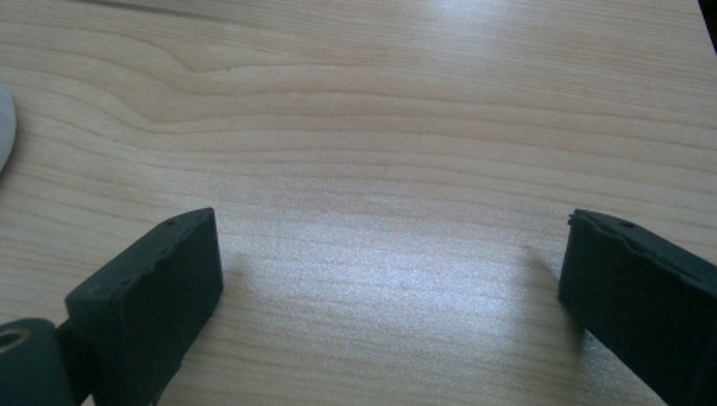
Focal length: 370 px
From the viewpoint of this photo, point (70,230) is 0.107 metres away.
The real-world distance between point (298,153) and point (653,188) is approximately 0.114 metres.
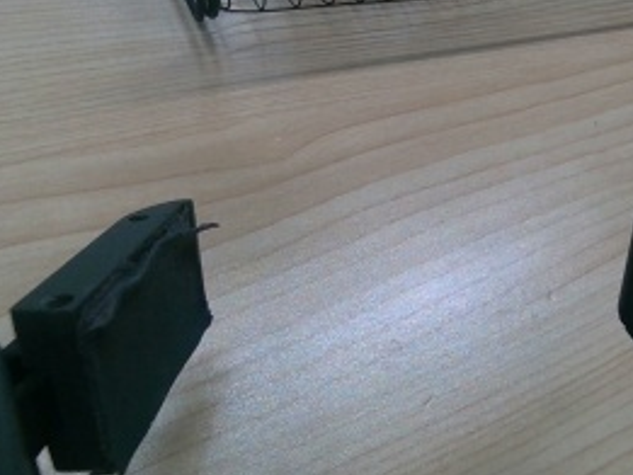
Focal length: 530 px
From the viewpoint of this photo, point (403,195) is 0.160 metres away.
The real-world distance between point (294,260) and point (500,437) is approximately 0.069 metres.
